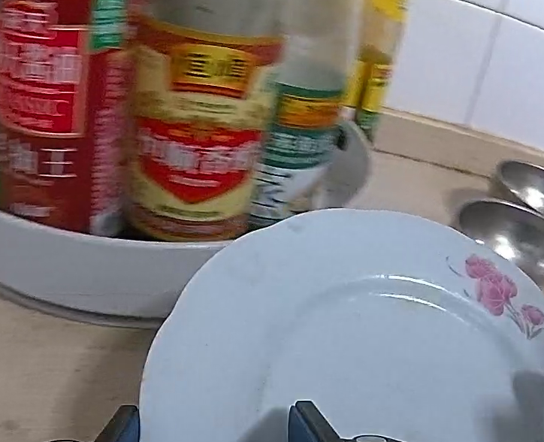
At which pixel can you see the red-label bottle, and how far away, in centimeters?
(51,96), 21.2 centimeters

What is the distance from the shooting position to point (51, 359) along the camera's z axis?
25.1cm

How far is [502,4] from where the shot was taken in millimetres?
483

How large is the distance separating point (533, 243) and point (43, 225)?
31.9cm

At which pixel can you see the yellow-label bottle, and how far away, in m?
(201, 134), 0.234 m

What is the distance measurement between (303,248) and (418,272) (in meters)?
0.045

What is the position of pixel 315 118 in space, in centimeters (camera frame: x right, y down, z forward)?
(2.3, -5.3, 28.8)

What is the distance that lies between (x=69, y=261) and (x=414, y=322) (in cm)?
15.5

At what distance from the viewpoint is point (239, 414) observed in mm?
151

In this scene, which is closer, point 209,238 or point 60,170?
point 60,170

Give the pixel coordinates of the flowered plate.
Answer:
(374, 367)

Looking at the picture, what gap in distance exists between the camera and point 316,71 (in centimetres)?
27.5

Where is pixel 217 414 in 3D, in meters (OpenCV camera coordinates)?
(-0.015, 0.053, 0.148)

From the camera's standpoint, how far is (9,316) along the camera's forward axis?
269 millimetres

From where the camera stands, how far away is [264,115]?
24.7cm

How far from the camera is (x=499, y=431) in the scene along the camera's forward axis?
17.0 cm

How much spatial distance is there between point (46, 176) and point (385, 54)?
30.4 centimetres

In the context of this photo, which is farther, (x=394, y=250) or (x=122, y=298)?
(x=122, y=298)

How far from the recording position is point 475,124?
0.549 metres

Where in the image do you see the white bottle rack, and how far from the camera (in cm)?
[74,261], 24.7 cm
